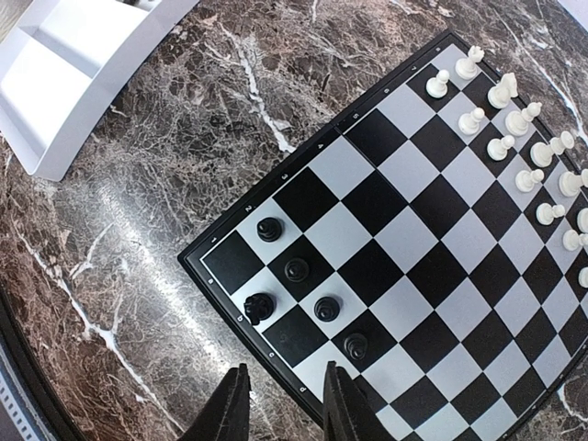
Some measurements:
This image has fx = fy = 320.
Input: How far must I push the gripper forward so the fingertips line up with the small black pawn at x=327, y=308? Roughly is fine.
Output: roughly 8cm
Input: What is the forward (approach-axis) distance from the jaw tips to the board at x=413, y=229? Roughly is fine.
Output: roughly 11cm
Input: gripper to the board at x=413, y=229: go left or go right?
Output: right
Input: In order to align with the small black pawn at x=327, y=308, should the arm translate left or right?
Output: right
